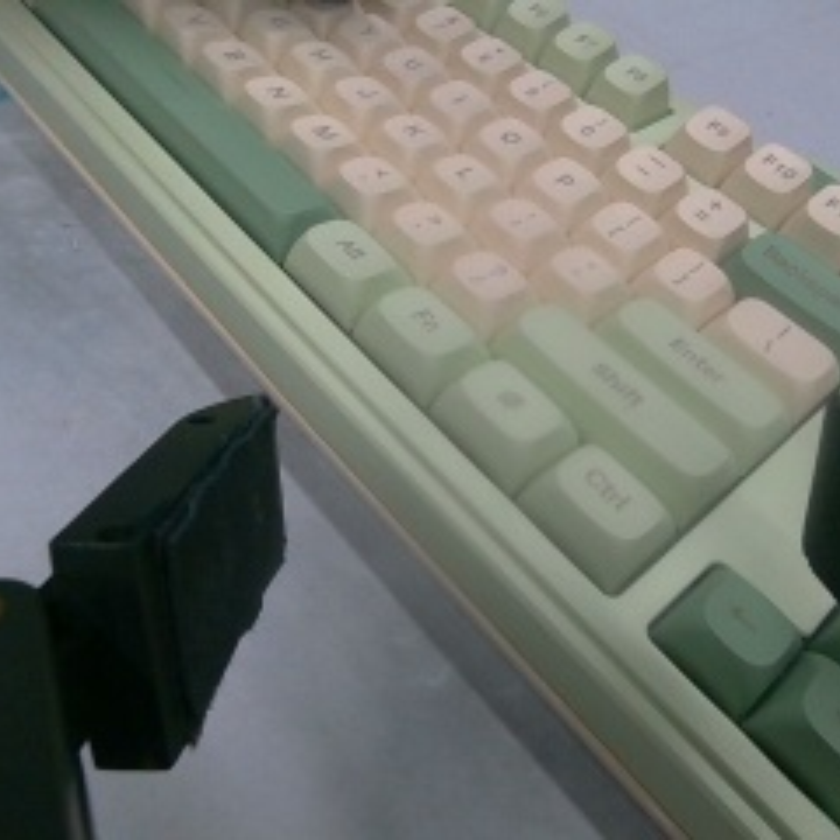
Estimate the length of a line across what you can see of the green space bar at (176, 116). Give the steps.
Actual span ≈ 1.6 cm
Opposite edges: (156, 137), (205, 88)
Span in pixels = √((205 − 156)² + (137 − 88)²) = 69 px
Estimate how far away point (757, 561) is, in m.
0.130
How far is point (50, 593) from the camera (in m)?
0.067
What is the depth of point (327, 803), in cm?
11.6
